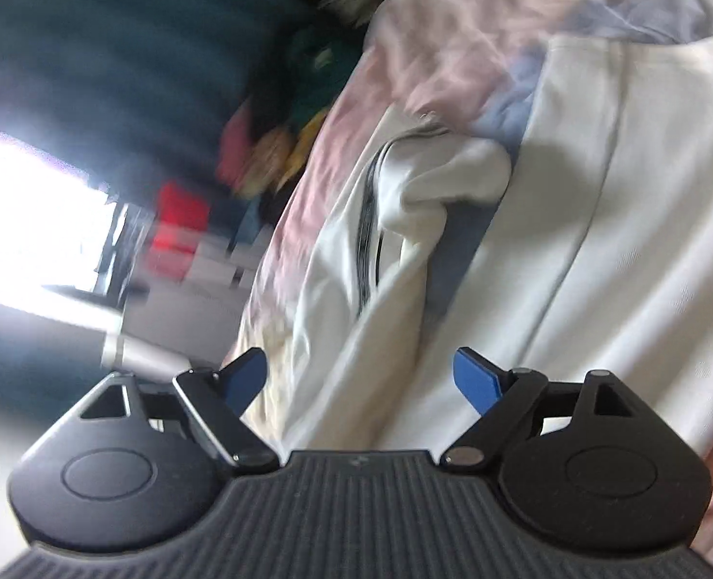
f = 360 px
Distance, pixel x=648, y=194 to pixel x=452, y=400? Give it in mm. No need to be exact. Just the number. -> 229
Guess how far pixel x=620, y=500 is from the lens. Give it in mm. No need to be exact. Just the number. -> 38
Need the farther of pixel x=298, y=111 and pixel x=154, y=162 from the camera. -> pixel x=154, y=162
